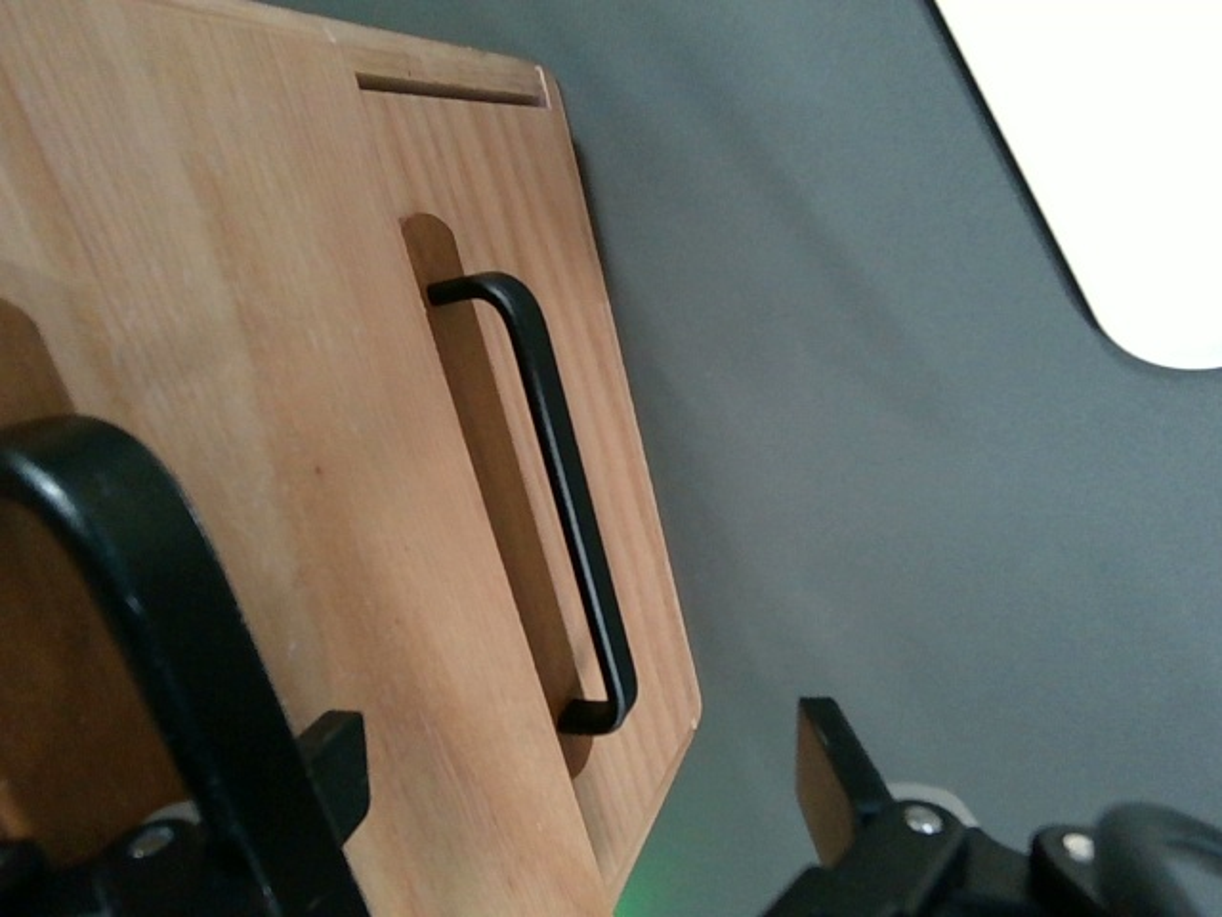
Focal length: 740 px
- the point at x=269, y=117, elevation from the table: 19.1 centimetres.
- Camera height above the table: 32.0 centimetres.
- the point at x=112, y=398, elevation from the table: 24.8 centimetres.
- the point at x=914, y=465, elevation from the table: 0.0 centimetres.
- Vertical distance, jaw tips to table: 21.3 centimetres.
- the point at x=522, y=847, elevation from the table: 19.1 centimetres.
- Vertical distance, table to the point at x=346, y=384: 19.6 centimetres.
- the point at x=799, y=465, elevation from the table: 0.0 centimetres.
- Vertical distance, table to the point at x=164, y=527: 27.3 centimetres.
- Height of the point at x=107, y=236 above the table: 23.7 centimetres.
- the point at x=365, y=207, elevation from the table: 17.0 centimetres.
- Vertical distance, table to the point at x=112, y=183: 23.2 centimetres.
